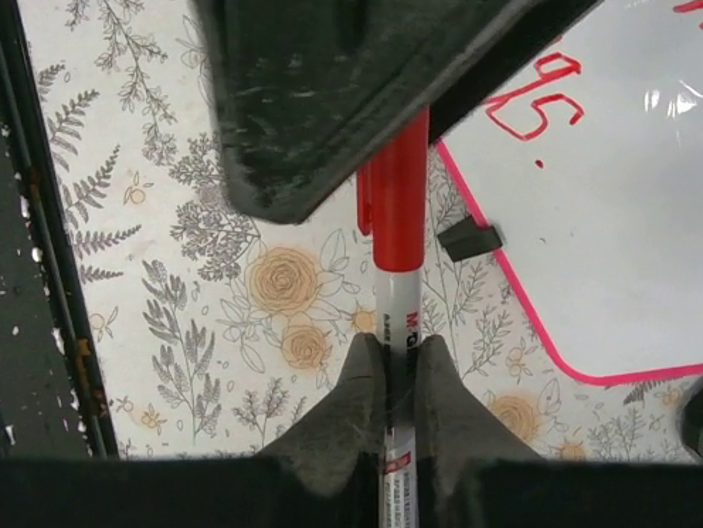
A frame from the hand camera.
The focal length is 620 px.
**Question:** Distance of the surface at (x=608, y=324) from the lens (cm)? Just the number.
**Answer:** 32.3

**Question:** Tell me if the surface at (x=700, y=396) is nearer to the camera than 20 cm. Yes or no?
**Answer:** no

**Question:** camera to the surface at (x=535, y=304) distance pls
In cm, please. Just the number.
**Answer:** 34.3

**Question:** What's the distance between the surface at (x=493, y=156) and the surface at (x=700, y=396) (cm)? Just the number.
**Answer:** 23.1

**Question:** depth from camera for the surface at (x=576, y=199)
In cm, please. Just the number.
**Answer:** 29.8

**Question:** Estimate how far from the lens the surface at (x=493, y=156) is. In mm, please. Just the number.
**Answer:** 312

